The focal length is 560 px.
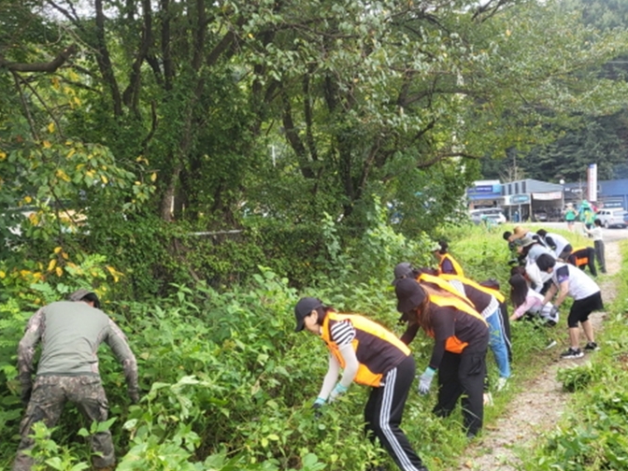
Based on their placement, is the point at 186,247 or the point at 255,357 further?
the point at 186,247

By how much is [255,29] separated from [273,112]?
3.79 meters

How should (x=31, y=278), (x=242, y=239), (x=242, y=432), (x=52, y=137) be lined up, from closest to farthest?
(x=242, y=432) < (x=31, y=278) < (x=52, y=137) < (x=242, y=239)

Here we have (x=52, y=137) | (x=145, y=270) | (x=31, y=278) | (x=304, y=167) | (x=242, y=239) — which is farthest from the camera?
(x=304, y=167)

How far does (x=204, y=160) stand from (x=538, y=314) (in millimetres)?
5943

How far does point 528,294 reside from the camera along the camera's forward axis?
805 cm

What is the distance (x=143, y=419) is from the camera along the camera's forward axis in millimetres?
3673

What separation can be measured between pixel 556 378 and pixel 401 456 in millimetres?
3189

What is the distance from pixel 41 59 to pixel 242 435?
20.6ft

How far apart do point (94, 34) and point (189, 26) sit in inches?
61.0

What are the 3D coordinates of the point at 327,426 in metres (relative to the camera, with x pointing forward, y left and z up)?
(4.34, -0.10, -1.47)

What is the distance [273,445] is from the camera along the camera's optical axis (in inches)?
174

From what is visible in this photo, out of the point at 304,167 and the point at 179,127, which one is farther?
the point at 304,167

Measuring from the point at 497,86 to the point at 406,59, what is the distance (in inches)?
137

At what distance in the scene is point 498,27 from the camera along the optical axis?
11.2m

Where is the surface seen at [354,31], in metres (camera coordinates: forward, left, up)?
(6.81, -0.49, 2.47)

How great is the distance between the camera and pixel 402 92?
11.2m

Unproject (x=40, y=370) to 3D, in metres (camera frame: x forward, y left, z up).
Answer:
(4.01, 1.94, -0.96)

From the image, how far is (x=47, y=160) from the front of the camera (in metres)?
5.25

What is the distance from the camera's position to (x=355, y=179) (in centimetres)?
1167

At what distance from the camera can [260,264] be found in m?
9.43

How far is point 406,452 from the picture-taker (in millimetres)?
4068
